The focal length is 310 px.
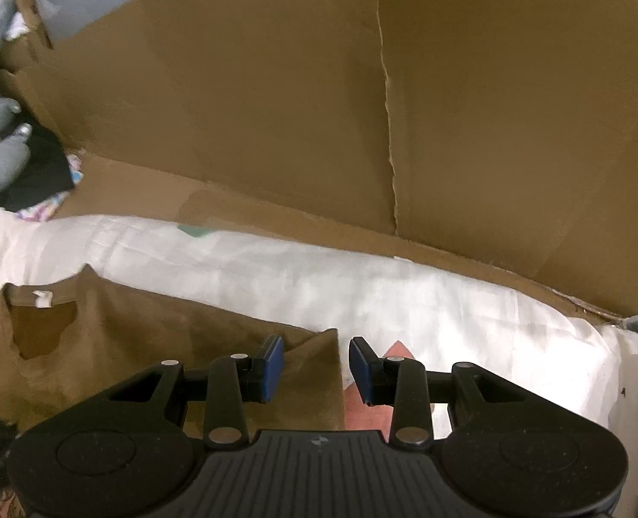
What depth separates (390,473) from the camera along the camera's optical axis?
0.143 feet

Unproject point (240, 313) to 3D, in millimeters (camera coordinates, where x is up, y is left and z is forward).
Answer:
(-37, 53, 207)

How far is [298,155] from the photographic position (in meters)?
0.220

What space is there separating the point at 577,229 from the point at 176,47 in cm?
30.2

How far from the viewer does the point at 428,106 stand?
13.7cm

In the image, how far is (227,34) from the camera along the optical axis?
159mm

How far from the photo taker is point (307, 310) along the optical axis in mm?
203

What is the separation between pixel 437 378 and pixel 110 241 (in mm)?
312

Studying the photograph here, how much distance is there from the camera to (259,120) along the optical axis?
0.211m

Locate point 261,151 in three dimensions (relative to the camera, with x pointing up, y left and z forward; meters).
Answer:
(0.085, 0.045, 0.237)

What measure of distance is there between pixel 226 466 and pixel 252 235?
0.217m

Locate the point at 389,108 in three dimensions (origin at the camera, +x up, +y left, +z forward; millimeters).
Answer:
(81, -38, 152)

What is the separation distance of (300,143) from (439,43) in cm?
12.4

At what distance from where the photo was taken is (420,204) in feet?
0.643

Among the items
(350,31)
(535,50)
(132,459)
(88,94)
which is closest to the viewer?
(132,459)

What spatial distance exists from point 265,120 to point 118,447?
0.698 ft

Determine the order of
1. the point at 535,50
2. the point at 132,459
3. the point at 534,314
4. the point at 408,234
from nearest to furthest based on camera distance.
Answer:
the point at 132,459 < the point at 535,50 < the point at 534,314 < the point at 408,234

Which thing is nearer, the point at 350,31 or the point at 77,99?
the point at 350,31

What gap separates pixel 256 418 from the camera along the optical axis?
0.142m

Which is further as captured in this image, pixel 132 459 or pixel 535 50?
pixel 535 50

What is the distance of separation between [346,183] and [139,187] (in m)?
0.266

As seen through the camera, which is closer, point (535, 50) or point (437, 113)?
point (535, 50)

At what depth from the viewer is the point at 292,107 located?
0.614ft
